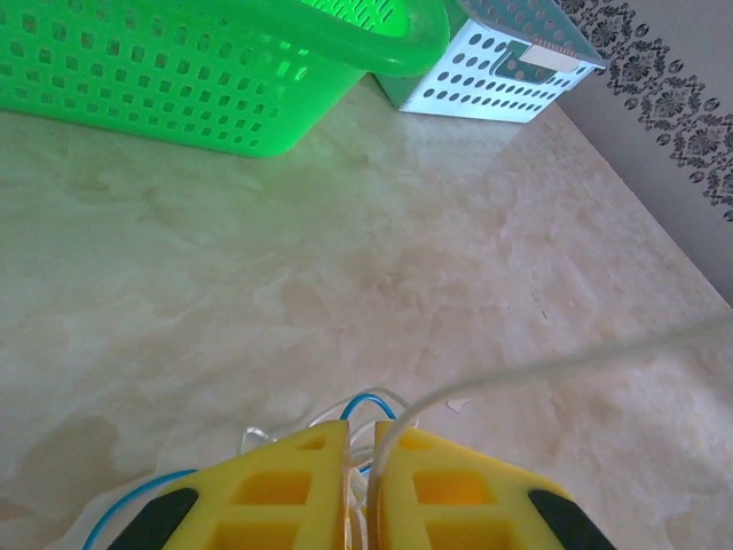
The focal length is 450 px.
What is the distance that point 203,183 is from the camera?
0.206m

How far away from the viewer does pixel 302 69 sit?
17.0 centimetres

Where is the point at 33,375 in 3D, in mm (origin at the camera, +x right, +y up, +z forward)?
(-99, -29, 136)

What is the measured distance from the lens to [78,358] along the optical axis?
144 mm

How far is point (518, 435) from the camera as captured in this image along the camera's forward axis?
22.6cm

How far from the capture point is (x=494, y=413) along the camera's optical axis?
0.743 feet

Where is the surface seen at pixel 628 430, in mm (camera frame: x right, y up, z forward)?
(167, -94, 277)

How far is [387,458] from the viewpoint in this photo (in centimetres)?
7.4

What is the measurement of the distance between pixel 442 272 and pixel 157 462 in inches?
6.94

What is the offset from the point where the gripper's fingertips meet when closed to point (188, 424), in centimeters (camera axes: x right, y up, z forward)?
(-5.8, -1.5, 5.8)

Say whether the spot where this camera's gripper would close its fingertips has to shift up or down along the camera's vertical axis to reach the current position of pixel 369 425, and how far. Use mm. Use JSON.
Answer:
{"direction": "down", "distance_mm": 27}

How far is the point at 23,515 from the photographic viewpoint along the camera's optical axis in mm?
119

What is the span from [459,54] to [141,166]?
0.694 ft

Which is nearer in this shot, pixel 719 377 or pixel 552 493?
pixel 552 493

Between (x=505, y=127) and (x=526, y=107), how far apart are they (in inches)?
0.98

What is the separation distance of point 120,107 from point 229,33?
59mm

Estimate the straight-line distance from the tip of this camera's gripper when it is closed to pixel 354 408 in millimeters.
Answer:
95

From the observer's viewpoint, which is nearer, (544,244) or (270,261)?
(270,261)

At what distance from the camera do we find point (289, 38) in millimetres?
136

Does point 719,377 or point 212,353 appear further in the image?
point 719,377

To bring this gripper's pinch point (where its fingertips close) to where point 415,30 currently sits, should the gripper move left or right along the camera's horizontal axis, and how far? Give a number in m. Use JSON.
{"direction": "right", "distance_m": 0.022}

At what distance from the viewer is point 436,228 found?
0.926 feet

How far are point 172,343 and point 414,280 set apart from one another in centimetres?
13.0

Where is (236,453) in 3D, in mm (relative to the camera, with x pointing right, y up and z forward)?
(-42, -60, 154)

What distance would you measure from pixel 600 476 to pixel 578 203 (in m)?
0.263

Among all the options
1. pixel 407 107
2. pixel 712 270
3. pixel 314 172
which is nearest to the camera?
pixel 314 172

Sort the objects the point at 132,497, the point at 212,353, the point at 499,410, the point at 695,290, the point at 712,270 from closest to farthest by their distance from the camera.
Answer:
the point at 132,497
the point at 212,353
the point at 499,410
the point at 695,290
the point at 712,270
